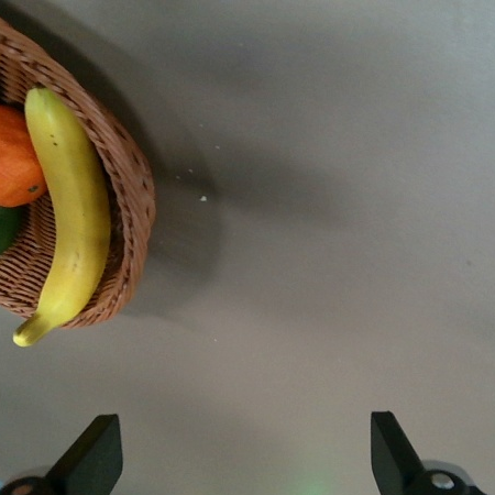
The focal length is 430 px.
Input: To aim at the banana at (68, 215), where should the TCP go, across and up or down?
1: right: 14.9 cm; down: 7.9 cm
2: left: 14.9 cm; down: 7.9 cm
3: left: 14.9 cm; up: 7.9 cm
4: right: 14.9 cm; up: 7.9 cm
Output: 3
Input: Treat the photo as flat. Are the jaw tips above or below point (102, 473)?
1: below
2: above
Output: 2
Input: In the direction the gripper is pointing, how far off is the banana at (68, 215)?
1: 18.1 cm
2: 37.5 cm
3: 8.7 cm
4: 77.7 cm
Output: 1
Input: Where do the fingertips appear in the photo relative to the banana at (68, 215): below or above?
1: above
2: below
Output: 2
